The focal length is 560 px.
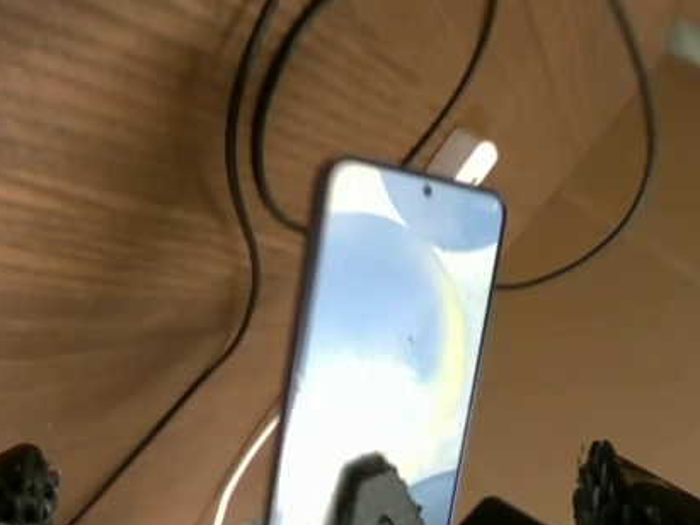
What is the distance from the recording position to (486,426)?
779 millimetres

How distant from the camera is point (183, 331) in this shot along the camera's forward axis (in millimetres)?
322

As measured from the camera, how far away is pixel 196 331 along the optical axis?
333mm

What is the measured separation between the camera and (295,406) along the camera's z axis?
0.524 feet

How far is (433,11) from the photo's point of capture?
1.002ft

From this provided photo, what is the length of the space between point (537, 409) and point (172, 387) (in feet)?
1.814

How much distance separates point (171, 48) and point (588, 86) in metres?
0.499

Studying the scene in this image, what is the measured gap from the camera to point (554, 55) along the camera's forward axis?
46.8cm

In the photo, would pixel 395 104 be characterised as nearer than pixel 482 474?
Yes

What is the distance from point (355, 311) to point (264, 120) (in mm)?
128

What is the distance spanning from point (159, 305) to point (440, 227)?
0.174 metres

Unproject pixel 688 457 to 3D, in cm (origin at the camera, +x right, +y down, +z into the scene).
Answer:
(40.6, 23.4, 67.2)

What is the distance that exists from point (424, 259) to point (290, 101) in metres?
0.127

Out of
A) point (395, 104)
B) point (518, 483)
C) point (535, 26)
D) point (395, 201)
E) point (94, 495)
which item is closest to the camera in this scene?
point (395, 201)

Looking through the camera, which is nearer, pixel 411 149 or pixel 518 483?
pixel 411 149

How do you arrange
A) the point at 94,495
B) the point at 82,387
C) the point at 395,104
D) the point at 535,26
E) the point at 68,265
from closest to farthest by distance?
1. the point at 68,265
2. the point at 82,387
3. the point at 395,104
4. the point at 94,495
5. the point at 535,26

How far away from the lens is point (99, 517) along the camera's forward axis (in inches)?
15.49

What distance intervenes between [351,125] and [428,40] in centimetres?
6.5

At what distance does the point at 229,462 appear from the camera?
0.525 metres

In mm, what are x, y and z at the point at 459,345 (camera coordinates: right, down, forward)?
(37, 29, 192)

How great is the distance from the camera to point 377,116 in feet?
1.088

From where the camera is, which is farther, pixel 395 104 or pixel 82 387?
pixel 395 104

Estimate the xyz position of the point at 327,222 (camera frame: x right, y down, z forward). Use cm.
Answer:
(-0.6, -1.1, 15.7)
